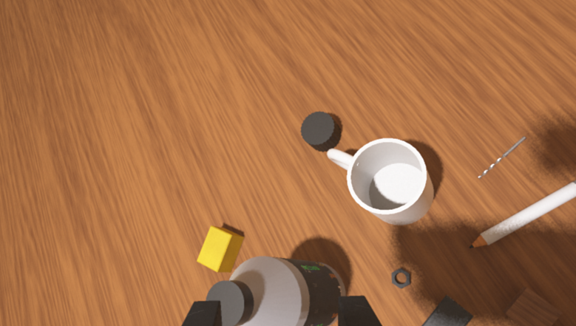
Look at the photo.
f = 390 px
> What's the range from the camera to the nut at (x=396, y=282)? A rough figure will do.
37 centimetres
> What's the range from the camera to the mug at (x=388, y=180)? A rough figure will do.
40 centimetres
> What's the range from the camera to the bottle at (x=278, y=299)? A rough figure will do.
27 centimetres
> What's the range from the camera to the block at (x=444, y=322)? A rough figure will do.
34 centimetres
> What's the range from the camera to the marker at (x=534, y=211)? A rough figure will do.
33 centimetres
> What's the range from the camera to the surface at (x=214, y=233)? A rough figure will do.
44 centimetres
